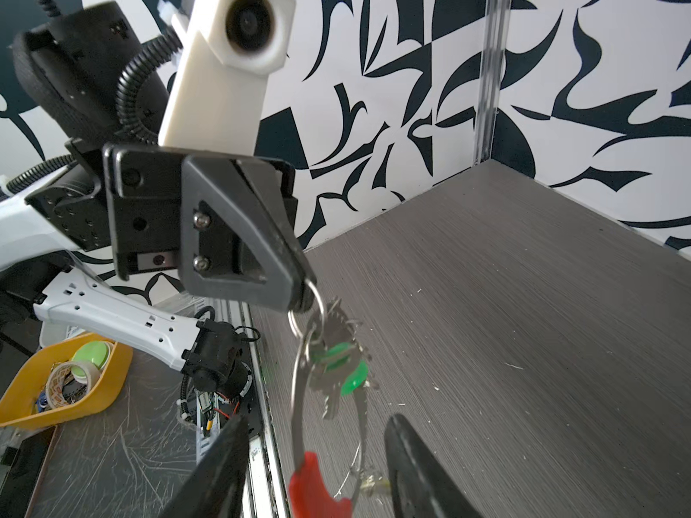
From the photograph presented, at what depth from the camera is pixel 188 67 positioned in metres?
0.121

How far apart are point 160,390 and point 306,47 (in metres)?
0.684

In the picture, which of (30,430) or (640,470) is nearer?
(640,470)

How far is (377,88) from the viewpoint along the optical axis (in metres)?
0.648

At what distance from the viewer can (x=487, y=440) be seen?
1.316ft

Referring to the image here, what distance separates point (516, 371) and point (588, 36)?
54.4 cm

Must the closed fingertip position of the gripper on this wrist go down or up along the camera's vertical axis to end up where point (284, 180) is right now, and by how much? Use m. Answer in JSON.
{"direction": "up", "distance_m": 0.099}

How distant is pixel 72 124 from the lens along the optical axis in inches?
6.32

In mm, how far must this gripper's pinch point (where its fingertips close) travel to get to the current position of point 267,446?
429

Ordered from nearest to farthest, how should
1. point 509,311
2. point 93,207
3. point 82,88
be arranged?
point 82,88 < point 93,207 < point 509,311

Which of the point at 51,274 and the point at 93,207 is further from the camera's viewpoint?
the point at 51,274

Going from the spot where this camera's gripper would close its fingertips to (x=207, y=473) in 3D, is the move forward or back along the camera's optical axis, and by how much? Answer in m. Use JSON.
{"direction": "back", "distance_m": 0.026}

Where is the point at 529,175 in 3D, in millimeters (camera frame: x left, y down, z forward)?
(-446, -191, 761)

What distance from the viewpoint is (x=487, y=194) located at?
0.722 metres

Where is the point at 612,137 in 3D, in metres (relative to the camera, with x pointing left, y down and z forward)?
(-0.477, -0.206, 0.576)

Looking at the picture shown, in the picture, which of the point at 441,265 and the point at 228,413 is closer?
the point at 228,413

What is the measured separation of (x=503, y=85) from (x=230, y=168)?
0.806 meters

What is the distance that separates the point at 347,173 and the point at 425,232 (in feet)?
0.774

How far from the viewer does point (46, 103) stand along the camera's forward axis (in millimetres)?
154

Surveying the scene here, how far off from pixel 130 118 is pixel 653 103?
0.715m

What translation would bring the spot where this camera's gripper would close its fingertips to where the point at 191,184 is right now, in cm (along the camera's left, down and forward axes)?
(5.9, -8.3, 3.1)

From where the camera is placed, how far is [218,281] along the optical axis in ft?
0.432

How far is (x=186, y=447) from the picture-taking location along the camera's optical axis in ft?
1.509

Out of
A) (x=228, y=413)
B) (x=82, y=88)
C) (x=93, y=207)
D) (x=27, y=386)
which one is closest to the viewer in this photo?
(x=82, y=88)

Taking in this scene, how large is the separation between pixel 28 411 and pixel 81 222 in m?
0.653

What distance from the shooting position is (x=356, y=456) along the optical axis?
1.349 feet

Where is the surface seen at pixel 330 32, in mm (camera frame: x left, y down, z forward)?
(31, -400, 550)
